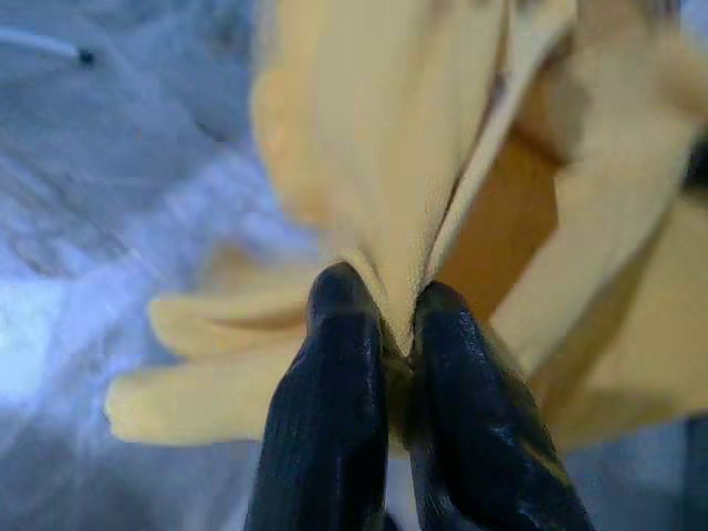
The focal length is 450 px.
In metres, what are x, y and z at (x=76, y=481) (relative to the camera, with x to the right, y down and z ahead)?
(-0.374, 0.289, 0.593)

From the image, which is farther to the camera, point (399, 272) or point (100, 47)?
point (100, 47)

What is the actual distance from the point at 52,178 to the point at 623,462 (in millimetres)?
1222

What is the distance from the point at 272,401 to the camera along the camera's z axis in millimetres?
63

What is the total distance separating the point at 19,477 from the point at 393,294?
718 millimetres

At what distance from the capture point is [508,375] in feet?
0.214

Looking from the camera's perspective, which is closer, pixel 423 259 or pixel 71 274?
pixel 423 259

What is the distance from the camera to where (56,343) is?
667mm

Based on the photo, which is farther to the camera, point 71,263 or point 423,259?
point 71,263

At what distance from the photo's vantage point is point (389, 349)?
0.082 m

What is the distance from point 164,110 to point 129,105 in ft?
0.215

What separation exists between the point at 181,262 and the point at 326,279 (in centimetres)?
77.3

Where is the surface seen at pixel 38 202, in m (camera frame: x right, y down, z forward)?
(-0.556, -0.105, 0.776)

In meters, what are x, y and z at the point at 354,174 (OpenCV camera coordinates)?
(-0.001, -0.021, 0.104)

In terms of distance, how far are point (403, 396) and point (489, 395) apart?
17mm

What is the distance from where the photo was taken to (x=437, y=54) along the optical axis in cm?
10.7

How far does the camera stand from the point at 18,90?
868mm

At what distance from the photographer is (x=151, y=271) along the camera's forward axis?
769mm

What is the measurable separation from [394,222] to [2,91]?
1081 millimetres

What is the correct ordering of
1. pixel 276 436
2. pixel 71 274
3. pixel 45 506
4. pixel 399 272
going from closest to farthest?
pixel 276 436 → pixel 399 272 → pixel 45 506 → pixel 71 274

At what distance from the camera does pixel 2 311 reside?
2.184 feet

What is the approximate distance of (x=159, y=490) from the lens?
61.6cm

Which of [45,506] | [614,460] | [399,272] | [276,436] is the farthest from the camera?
[614,460]
